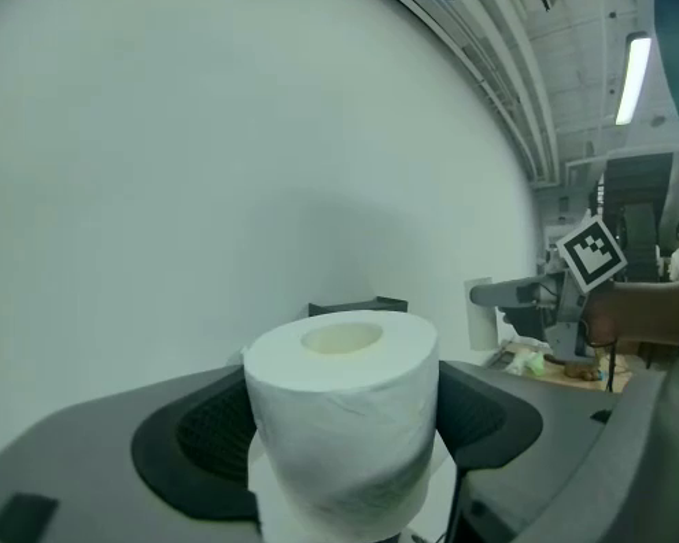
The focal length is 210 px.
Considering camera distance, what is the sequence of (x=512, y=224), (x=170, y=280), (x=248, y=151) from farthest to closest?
(x=512, y=224)
(x=248, y=151)
(x=170, y=280)

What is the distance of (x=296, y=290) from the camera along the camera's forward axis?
360 mm

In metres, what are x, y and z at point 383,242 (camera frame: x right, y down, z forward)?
(0.105, -0.071, 0.485)

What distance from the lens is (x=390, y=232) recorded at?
1.637 ft

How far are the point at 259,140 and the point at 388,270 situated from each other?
1.282 feet

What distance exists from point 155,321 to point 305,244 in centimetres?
26.8

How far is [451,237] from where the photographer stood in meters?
0.69

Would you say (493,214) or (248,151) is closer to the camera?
(248,151)

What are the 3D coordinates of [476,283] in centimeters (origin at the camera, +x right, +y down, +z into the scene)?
(19.6, 1.7, 26.3)

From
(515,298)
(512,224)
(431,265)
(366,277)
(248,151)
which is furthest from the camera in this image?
(512,224)

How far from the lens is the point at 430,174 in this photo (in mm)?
617

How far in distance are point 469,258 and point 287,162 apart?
2.570 ft

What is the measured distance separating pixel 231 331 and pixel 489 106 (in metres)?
2.40

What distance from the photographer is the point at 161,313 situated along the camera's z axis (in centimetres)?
23.7

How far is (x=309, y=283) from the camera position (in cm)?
37.4

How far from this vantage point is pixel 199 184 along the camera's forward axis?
0.878ft

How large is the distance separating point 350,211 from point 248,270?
0.24 meters

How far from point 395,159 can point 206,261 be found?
0.52m

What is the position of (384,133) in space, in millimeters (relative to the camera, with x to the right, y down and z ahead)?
(123, -380, 500)

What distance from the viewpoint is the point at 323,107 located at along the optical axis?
390 mm

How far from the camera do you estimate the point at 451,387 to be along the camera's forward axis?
66 millimetres

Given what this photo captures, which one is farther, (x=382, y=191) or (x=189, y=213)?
(x=382, y=191)

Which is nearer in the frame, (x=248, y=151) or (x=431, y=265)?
(x=248, y=151)
